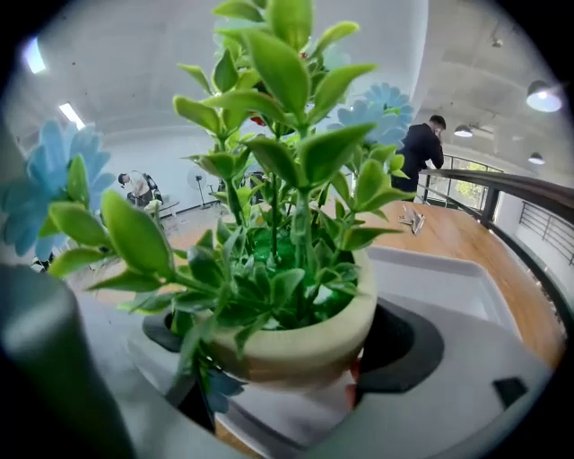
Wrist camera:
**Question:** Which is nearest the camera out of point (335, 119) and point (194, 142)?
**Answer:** point (335, 119)

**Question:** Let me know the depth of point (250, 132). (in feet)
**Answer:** 11.8

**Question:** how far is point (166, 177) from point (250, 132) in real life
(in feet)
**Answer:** 10.3

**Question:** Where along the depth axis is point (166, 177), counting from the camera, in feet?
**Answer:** 11.5

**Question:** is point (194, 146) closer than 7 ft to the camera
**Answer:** No

